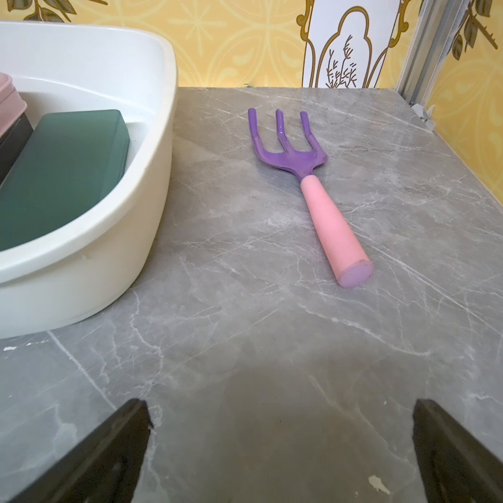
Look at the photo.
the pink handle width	0.023 m
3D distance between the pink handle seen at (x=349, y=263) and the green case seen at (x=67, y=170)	0.221 m
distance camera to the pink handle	0.191 m
